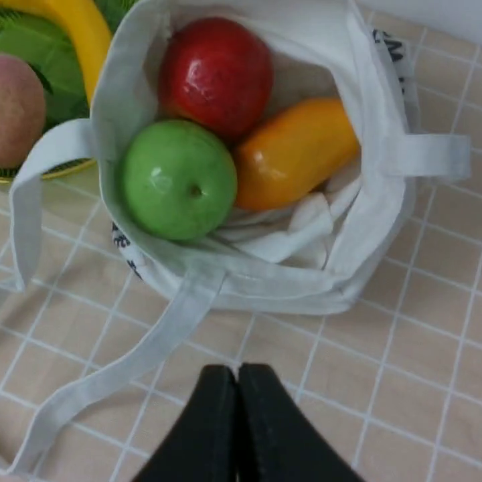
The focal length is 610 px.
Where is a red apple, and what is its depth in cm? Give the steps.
Location: (217, 75)
Endpoints: (166, 52), (268, 99)
Size in pixels = sqrt((268 - 166)**2 + (99 - 52)**2) = 112 px
Real size ~ 7.5 cm
Depth = focal length * real size / size in pixels = 610 * 7.5 / 112 = 40.8 cm
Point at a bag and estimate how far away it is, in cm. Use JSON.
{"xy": [288, 260], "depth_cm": 43.9}
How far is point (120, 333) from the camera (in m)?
0.441
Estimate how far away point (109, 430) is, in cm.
41.8
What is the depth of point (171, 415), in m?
0.424
